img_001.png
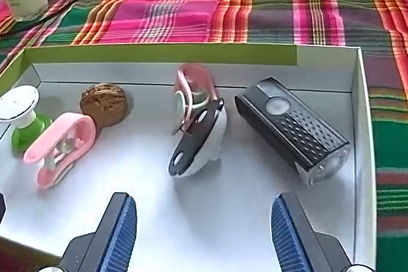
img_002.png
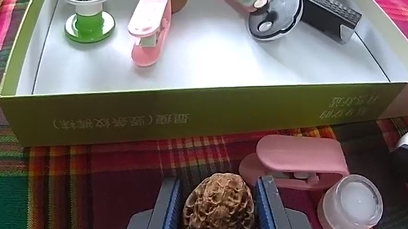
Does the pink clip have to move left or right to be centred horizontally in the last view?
left
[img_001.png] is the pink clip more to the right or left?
left
